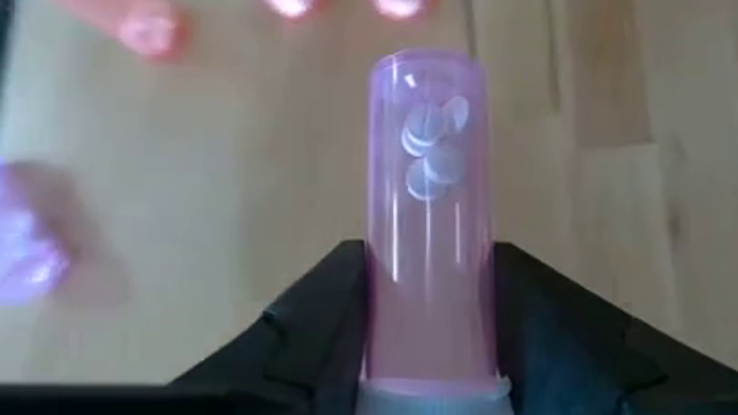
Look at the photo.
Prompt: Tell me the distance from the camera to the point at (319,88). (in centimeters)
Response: 19.7

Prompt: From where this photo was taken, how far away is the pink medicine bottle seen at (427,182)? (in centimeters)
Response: 10.1

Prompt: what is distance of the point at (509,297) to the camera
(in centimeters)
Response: 9.1

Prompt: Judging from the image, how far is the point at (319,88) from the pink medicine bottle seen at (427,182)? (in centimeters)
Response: 10.6

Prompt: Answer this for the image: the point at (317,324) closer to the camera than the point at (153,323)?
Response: yep

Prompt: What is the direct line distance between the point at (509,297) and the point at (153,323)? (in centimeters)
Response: 14.4

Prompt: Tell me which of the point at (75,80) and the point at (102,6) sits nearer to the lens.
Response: point at (102,6)

